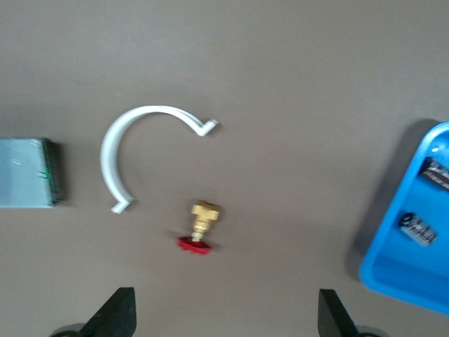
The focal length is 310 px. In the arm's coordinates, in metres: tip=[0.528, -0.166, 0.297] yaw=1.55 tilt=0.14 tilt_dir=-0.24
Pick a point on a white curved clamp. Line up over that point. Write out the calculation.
White curved clamp: pixel (112, 138)
Going straight down, the gripper lands at: (245, 184)
Error right in the picture ≈ -0.184 m
Error up in the picture ≈ 0.073 m
Picture right, in the arm's axes = (cos(yaw), sin(yaw)) = (cos(1.55), sin(1.55)) = (0.021, 1.000)
Picture up, in the arm's axes = (-sin(yaw), cos(yaw)) = (-1.000, 0.021)
Move = error right × picture right + error up × picture up = -0.184 × (0.021, 1.000) + 0.073 × (-1.000, 0.021) = (-0.077, -0.182) m
Goal = tip + move = (0.528, -0.166) + (-0.077, -0.182) = (0.451, -0.348) m
Length of the move = √((-0.077)² + (-0.182)²) = 0.198 m
Lined up before the move (within 0.02 m)? 0.198 ≥ 0.02, so no
